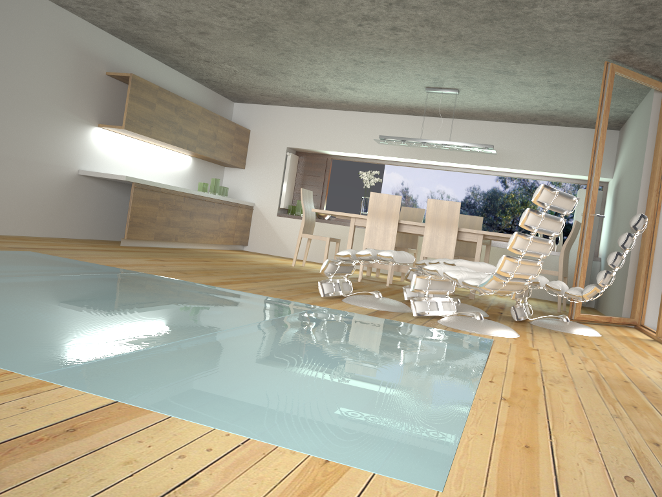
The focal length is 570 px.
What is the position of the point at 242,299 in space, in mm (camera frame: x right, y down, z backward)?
(-556, 432, -3610)

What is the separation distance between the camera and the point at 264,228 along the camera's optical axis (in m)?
9.44

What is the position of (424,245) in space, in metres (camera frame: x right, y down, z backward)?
(1.02, 0.16, -6.23)

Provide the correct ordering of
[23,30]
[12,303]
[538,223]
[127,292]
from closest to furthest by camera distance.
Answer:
[12,303], [127,292], [538,223], [23,30]

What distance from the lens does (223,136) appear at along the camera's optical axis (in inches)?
347

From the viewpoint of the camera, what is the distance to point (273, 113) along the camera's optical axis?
9.49 meters

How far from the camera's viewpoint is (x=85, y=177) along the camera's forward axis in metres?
6.73

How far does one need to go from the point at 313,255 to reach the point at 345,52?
3.77 metres

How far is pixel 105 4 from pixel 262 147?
402 cm

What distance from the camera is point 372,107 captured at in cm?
862

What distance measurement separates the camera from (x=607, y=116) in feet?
17.3

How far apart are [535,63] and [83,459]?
561cm

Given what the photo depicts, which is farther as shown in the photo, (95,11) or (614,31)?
(95,11)

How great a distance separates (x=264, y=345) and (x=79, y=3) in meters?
5.05

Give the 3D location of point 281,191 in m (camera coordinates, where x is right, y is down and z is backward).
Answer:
(-0.81, -0.66, -9.43)

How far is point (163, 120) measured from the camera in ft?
24.2

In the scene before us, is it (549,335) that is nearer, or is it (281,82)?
(549,335)

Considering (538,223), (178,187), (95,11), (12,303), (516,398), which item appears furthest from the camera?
(178,187)

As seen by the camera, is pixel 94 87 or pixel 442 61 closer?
pixel 442 61

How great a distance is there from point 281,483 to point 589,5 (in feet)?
14.2

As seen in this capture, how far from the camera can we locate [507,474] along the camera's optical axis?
4.40 ft

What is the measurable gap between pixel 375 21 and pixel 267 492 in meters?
4.78

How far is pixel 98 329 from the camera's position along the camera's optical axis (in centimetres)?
221
